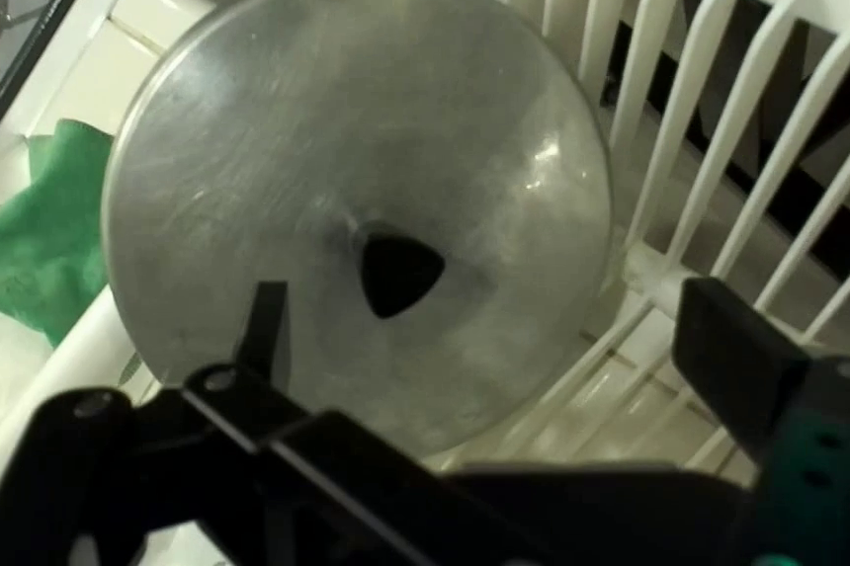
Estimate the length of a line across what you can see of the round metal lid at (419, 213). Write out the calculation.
Actual size ~ 15.0 cm
Edge pixels: (122, 127), (603, 267)
Size in pixels = sqrt((603 - 122)**2 + (267 - 127)**2) = 501 px
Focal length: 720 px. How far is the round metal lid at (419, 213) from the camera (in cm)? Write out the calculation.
Depth = focal length * actual size / size in pixels = 720 * 15.0 / 501 = 21.6 cm
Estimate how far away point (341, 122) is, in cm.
20.2
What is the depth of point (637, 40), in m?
0.201
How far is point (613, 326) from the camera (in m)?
0.262
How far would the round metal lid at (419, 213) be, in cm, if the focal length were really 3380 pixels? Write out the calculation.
Depth = focal length * actual size / size in pixels = 3380 * 15.0 / 501 = 101.2 cm
